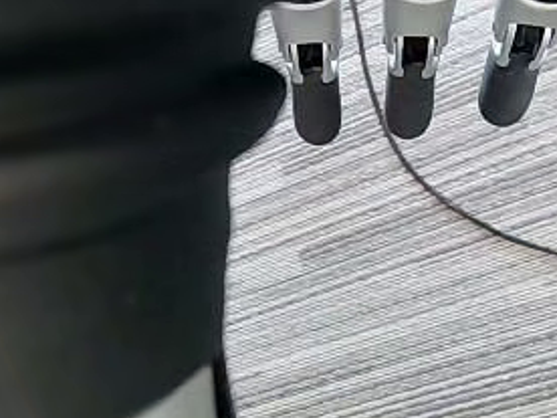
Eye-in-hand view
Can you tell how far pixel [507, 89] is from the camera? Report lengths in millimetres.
151 mm.
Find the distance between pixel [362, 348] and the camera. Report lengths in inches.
24.3 in.
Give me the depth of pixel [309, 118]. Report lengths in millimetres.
169 mm.
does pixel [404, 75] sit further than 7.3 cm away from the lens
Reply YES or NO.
YES.
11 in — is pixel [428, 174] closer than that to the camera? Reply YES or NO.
NO.
